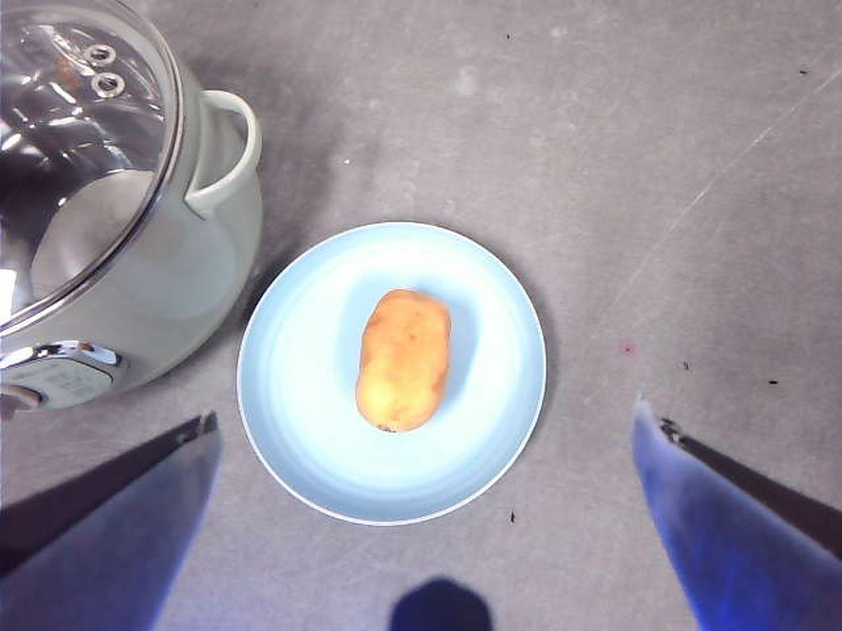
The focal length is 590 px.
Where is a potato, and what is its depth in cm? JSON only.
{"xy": [404, 358], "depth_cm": 34.9}
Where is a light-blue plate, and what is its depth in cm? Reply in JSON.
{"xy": [303, 351], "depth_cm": 40.9}
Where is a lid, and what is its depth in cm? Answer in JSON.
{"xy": [88, 88], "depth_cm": 40.4}
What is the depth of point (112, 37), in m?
0.360
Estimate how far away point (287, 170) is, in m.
0.465
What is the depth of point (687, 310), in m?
0.400
